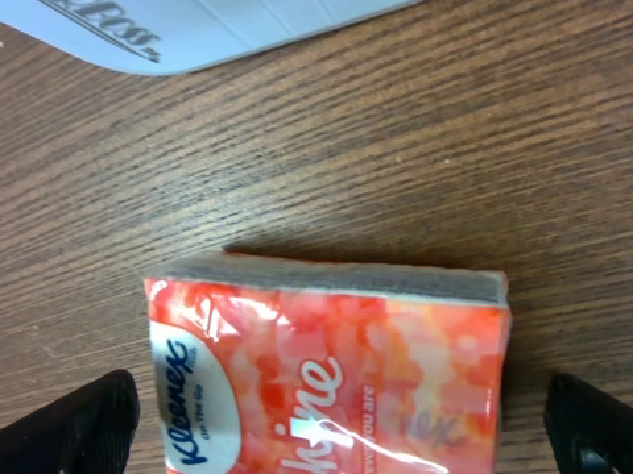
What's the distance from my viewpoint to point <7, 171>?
5.6 in
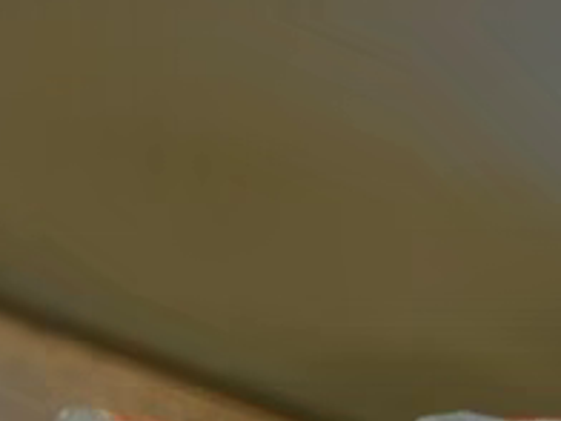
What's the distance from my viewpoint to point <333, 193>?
9.8 in
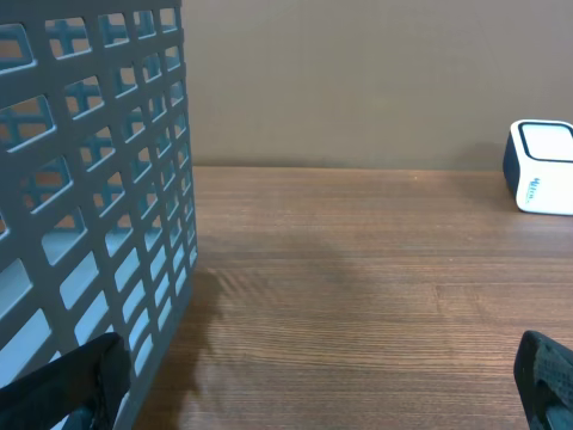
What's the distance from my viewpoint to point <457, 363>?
11.3 in
